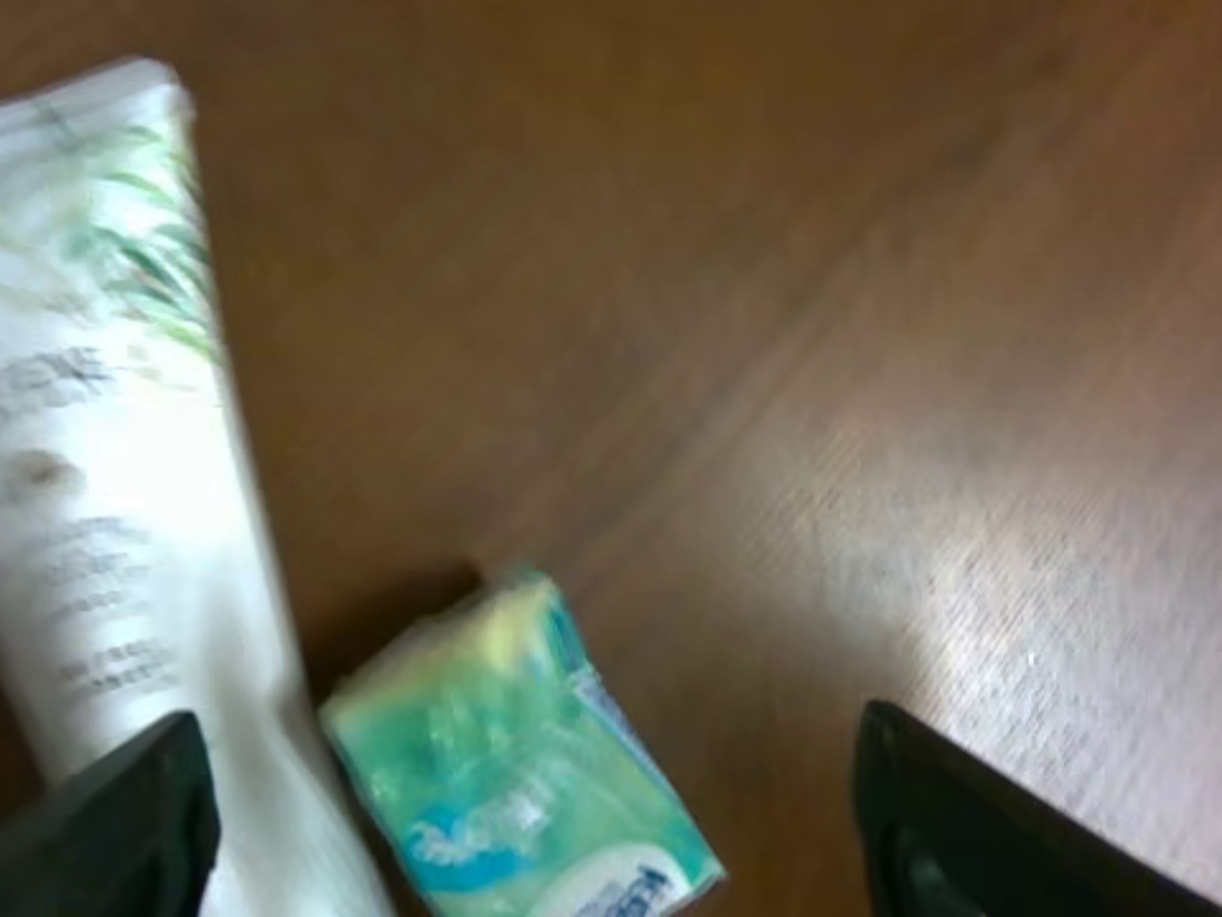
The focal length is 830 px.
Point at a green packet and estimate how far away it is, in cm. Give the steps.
Pixel: (515, 788)
Endpoints: (398, 855), (624, 721)
Apparent size = sqrt((624 - 398)**2 + (855 - 721)**2) = 263 px
Actual size ~ 4.7 cm
Depth = focal length * actual size / apparent size = 830 * 4.7 / 263 = 14.8 cm
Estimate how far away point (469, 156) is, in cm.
19.6
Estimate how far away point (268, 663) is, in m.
0.145
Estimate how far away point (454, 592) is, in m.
0.180
